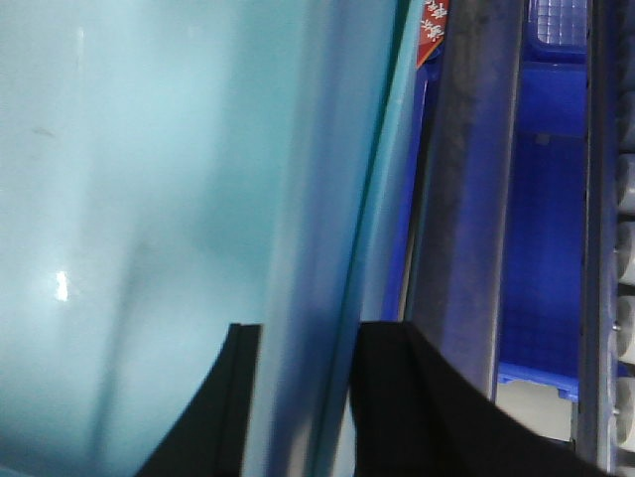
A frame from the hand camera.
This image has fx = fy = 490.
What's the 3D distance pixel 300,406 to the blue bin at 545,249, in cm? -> Looks like 79.1 centimeters.
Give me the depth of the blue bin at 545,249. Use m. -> 0.787 meters, roughly.
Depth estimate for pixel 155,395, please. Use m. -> The depth is 0.187 meters.
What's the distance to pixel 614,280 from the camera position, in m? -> About 0.256 meters.
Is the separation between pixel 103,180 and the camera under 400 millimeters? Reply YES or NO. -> YES
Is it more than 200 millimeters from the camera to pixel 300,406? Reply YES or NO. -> NO
